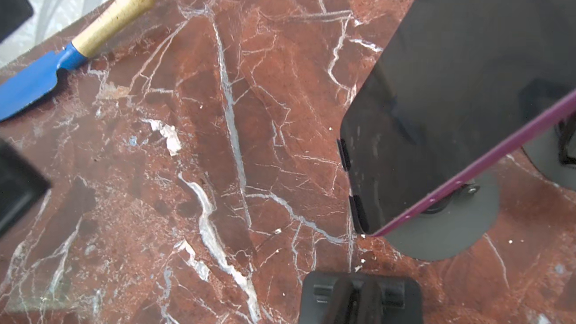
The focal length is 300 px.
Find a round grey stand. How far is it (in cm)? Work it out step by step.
Location: (435, 236)
Edges: (405, 254), (498, 196)
Apparent span = sqrt((498 - 405)^2 + (254 - 196)^2) = 110 px
True span ≈ 7.0 cm
Depth = focal length * true span / apparent span = 300 * 7.0 / 110 = 19.1 cm
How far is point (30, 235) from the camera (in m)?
0.241
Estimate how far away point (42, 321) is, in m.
0.212
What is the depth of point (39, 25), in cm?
37.8
